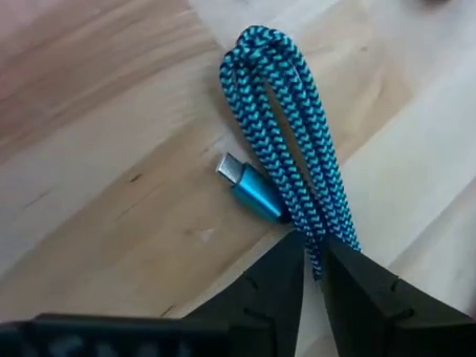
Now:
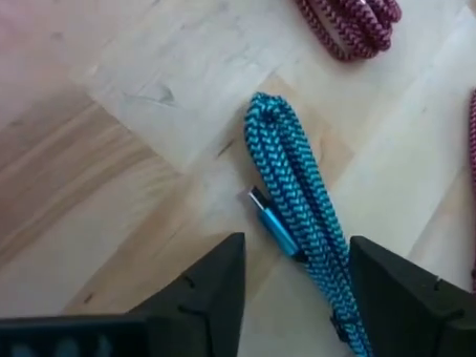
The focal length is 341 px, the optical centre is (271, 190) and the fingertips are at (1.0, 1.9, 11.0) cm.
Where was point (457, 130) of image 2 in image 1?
out of view
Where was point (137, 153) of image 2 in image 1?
[202, 45]
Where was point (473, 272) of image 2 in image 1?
out of view
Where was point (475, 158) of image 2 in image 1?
out of view
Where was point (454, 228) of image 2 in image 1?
out of view
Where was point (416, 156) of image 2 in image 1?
[473, 115]
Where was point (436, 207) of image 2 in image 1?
out of view
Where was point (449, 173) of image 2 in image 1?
out of view
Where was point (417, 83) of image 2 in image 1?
out of view
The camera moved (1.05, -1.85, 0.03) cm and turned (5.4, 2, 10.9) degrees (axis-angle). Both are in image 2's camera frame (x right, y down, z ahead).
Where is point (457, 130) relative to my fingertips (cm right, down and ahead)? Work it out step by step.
In image 1: out of view, so can't triangulate
Estimated depth ≈ 15.8 cm
Right of the camera = (x − centre x) × depth / focal length = (457 − 271) × 15.8 / 341 = 8.6 cm
Down from the camera = (y − centre y) × depth / focal length = (130 − 190) × 15.8 / 341 = -2.8 cm
Offset = (right, down, depth) − fingertips = (8.6, -2.8, 15.8) − (1.0, 1.9, 11.0) = (7.6, -4.7, 4.8) cm
Between the fingers? no
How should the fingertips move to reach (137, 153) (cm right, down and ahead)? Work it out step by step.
In image 1: (202, 45)
Lens distortion: small
Corrected for the turn = (202, 45) rotated by (-5.4, -2, -10.9) degrees = (169, 96)
Parallax in y = 96 − 153 = -57 px
Pixels from centre = 96 − 190 = -94 px
Depth = (focal length × move down − pixels from centre × move ahead) / parallax = (341 × (-1.85) − (-94) × 0.03) / (-57) = (-630.85 − (-2.82)) / (-57) = -628.03 / (-57) = 11.0 cm
Right of the camera = (x − centre x) × depth / focal length = (137 − 271) × 11.0 / 341 = -4.3 cm
Down from the camera = (y − centre y) × depth / focal length = (153 − 190) × 11.0 / 341 = -1.2 cm
Offset = (right, down, depth) − fingertips = (-4.3, -1.2, 11.0) − (1.0, 1.9, 11.0) = (-5.3, -3.1, 0.0) cm
Between the fingers? no
